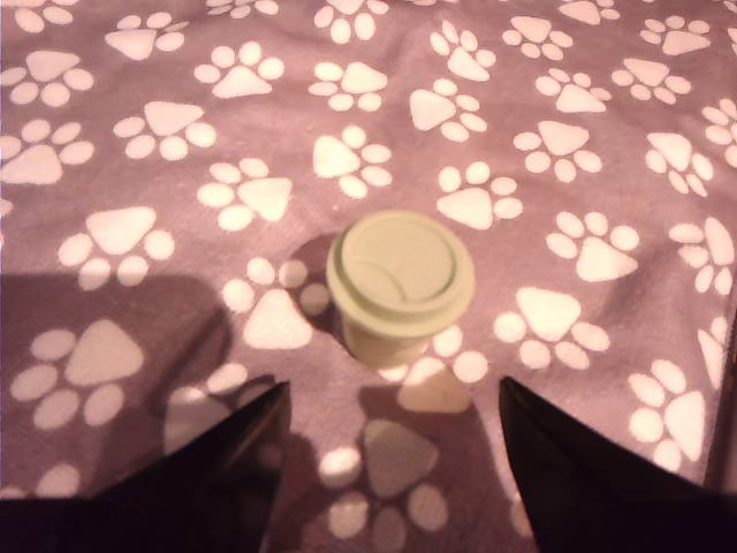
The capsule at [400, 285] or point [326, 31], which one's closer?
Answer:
The capsule at [400, 285]
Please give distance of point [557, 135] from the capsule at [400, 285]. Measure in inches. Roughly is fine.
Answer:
5 inches
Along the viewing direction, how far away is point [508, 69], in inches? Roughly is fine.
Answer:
9 inches
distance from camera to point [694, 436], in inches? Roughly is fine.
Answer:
6 inches
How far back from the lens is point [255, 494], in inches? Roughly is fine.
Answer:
4 inches
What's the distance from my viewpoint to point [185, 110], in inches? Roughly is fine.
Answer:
8 inches
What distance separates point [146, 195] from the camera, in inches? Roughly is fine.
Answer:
7 inches
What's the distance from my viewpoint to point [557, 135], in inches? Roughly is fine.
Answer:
8 inches
